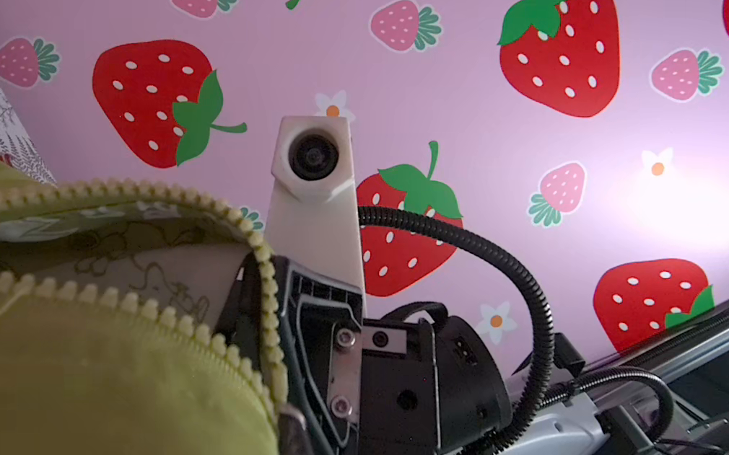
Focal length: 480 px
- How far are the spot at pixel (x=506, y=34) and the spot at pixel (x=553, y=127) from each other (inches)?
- around 5.6 in
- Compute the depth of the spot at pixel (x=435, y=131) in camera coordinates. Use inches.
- around 27.9 in
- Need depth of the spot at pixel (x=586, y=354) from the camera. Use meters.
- around 0.841 m
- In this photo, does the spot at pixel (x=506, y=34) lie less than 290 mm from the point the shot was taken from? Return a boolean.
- false
